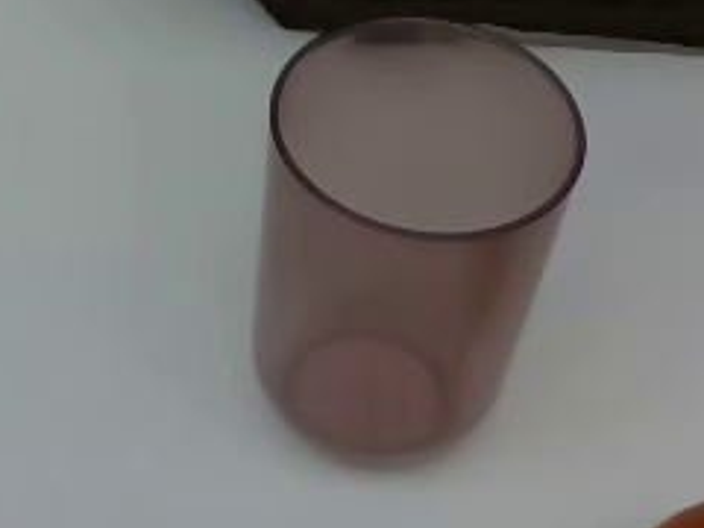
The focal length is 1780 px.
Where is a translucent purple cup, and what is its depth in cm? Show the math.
Location: (423, 168)
Opposite edges: (404, 459), (435, 20)
Size in the image = √((435 − 404)² + (459 − 20)²) = 440 px
True size ≈ 10.9 cm
Distance from the camera = focal length × true size ÷ size in the image = 1780 × 10.9 ÷ 440 = 44.1 cm
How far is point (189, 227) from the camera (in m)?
0.509
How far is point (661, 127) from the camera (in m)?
0.544
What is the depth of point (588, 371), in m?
0.482
